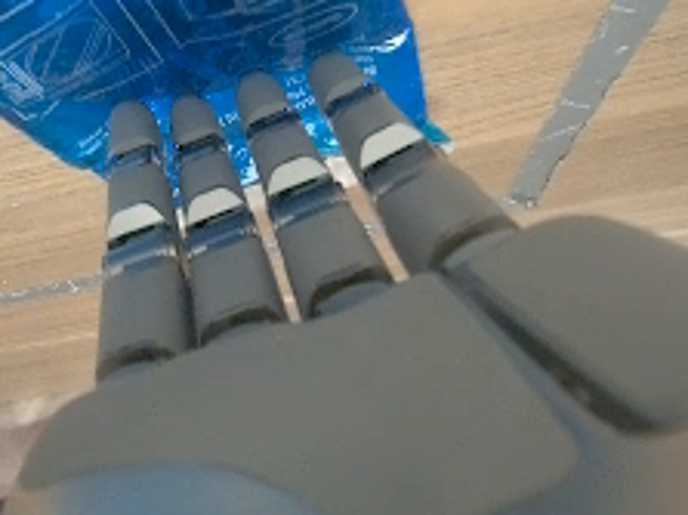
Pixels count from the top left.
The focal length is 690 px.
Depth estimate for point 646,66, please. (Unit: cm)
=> It's about 25.5 cm away.
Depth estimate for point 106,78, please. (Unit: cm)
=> It's about 16.4 cm away.
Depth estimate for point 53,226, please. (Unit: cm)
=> It's about 27.0 cm away.
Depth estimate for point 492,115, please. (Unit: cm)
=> It's about 26.3 cm away.
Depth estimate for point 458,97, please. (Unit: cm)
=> It's about 24.6 cm away.
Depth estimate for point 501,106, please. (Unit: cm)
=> It's about 26.0 cm away.
